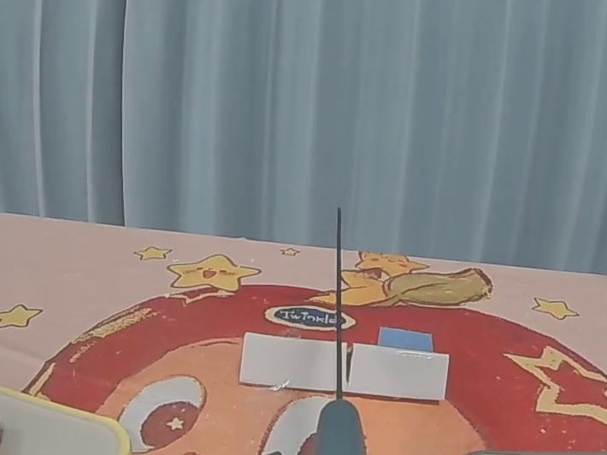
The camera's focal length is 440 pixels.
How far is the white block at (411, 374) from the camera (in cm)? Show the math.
Physical size ≈ 5.5 cm
Opposite edges: (349, 367), (446, 378)
Size in the image = √((446 - 349)² + (378 - 367)²) = 98 px
Distance = focal length · physical size / size in the image = 440 · 5.5 / 98 = 24.7 cm
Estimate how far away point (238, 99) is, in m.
0.939
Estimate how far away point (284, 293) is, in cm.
36.7
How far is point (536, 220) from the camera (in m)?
0.955
